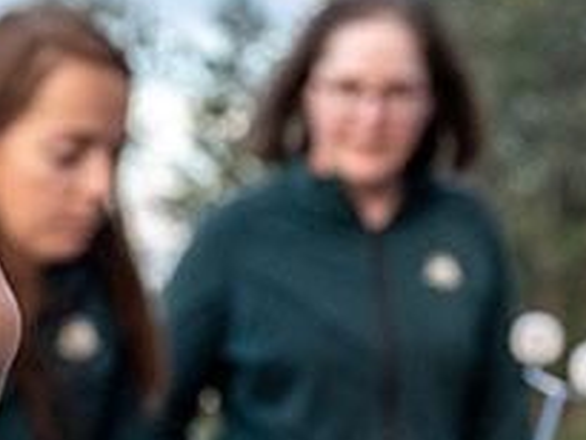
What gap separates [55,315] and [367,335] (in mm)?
776

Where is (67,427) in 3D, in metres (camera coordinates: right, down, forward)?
(-0.32, 0.30, 2.85)

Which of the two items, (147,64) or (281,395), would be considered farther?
(147,64)

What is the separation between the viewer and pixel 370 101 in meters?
3.58

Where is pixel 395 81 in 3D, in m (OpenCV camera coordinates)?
(0.17, -0.24, 3.57)

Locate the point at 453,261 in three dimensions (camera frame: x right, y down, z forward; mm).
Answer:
(275, 73, 3620)

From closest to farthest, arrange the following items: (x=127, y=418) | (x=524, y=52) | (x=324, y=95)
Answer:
(x=127, y=418) < (x=324, y=95) < (x=524, y=52)

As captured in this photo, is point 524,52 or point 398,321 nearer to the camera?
point 398,321

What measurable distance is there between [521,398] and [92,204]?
1203 mm

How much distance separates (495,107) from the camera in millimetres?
24571

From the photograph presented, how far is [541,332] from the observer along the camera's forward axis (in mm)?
3132

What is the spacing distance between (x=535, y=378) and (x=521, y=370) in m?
0.52

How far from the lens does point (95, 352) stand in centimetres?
294

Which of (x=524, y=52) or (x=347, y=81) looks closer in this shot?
(x=347, y=81)

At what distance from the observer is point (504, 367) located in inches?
145

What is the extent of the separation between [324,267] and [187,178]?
75.2 ft

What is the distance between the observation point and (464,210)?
3.72 m

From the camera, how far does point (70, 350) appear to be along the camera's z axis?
2891 millimetres

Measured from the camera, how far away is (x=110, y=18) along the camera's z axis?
85.9 ft

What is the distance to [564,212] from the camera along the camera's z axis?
2521 cm

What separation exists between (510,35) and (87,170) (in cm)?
2187

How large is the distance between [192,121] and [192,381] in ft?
74.9

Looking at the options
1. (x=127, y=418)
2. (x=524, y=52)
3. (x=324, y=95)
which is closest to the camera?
(x=127, y=418)
